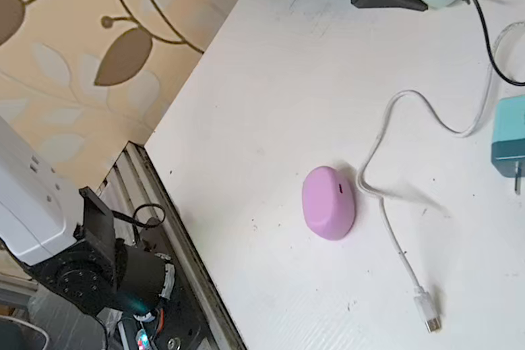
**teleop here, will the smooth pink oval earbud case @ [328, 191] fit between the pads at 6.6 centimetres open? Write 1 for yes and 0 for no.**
1

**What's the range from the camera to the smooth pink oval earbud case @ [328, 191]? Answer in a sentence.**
From where the picture was taken, the smooth pink oval earbud case @ [328, 191] is about 37.3 centimetres away.

